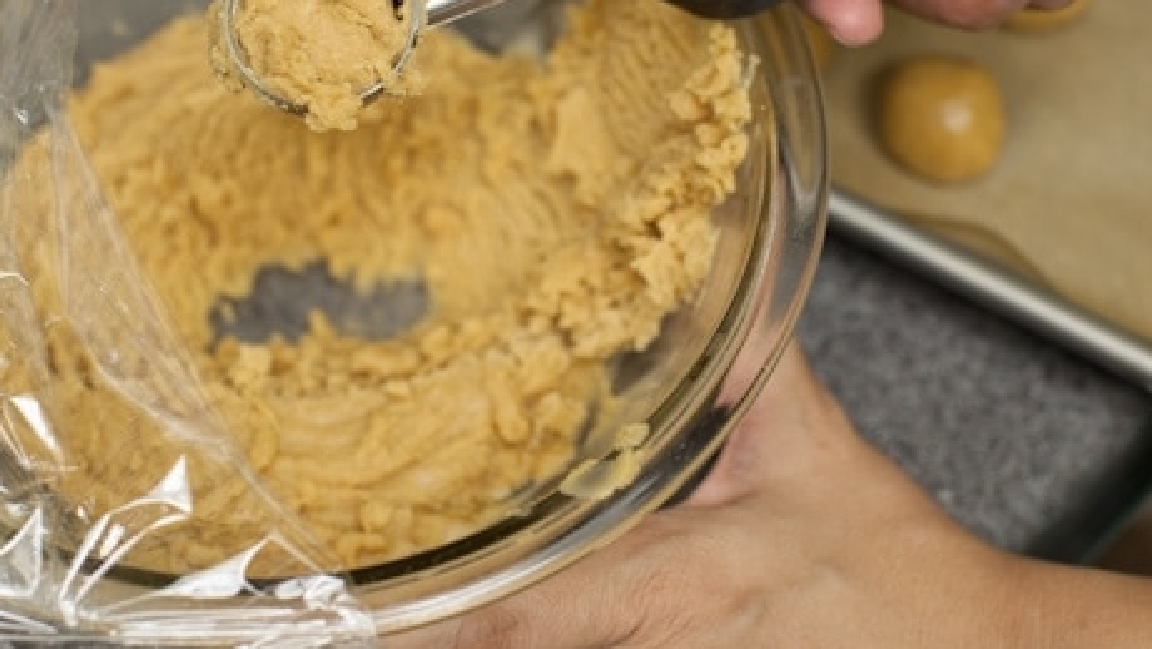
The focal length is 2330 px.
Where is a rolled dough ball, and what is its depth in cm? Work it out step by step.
Position in the image: (940, 119)
Endpoints: (885, 73), (995, 161)
Apparent size = √((995 − 885)² + (161 − 73)²) = 141 px
Real size ≈ 3.1 cm
Depth = focal length × real size / apparent size = 2330 × 3.1 / 141 = 51.2 cm
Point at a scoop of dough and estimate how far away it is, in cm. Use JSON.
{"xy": [314, 31], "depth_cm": 40.9}
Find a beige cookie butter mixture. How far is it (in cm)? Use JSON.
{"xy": [371, 206], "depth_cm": 49.4}
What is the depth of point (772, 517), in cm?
42.8
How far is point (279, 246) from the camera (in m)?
0.49
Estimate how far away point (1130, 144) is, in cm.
52.6
